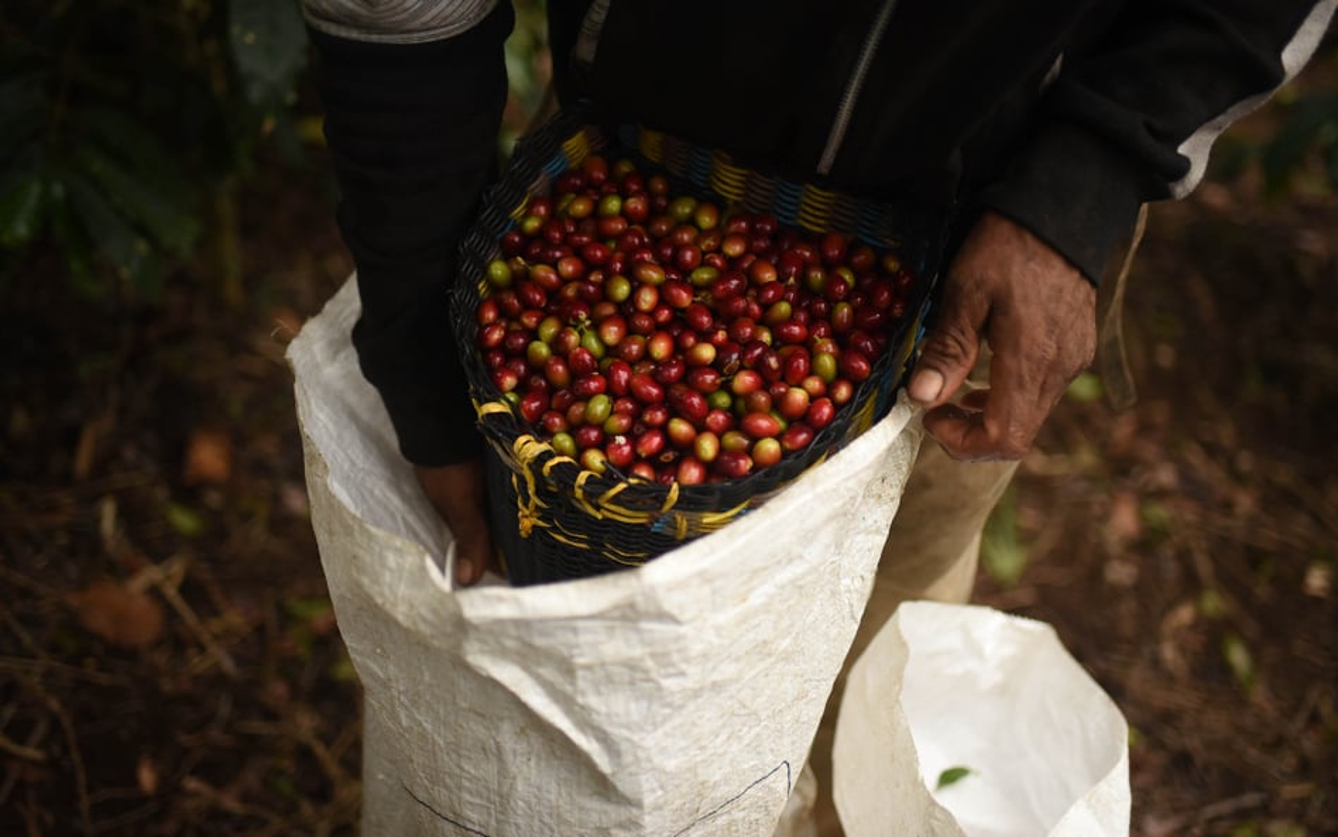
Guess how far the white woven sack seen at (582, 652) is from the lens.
Roughly 0.851 m.
